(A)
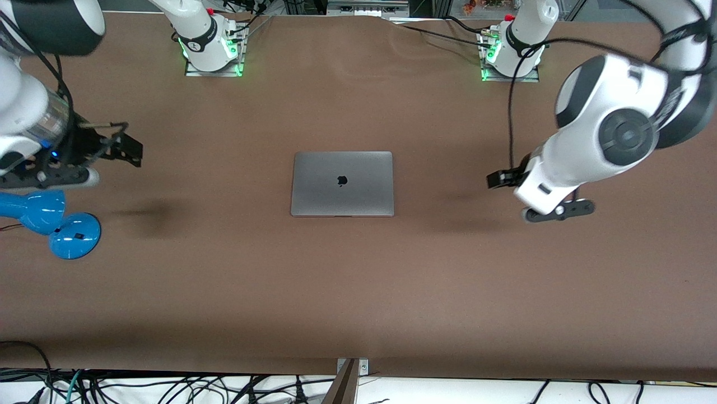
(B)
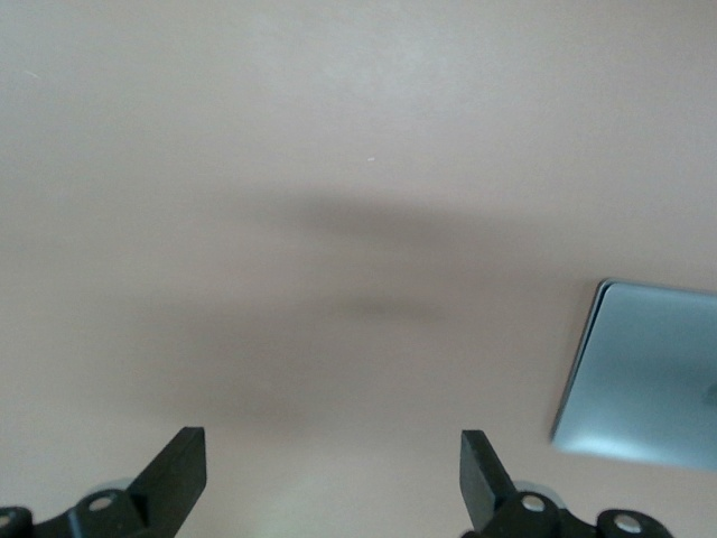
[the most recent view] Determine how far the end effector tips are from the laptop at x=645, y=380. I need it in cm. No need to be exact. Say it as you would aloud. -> Forty-five centimetres.
